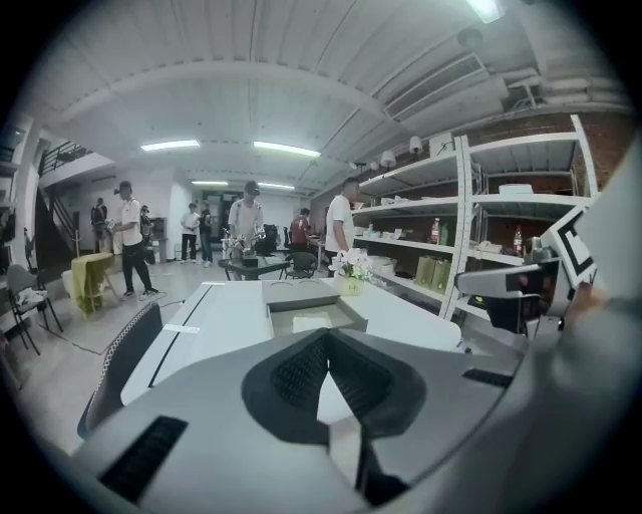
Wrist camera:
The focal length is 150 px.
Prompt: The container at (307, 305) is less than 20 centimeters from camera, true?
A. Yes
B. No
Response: B.

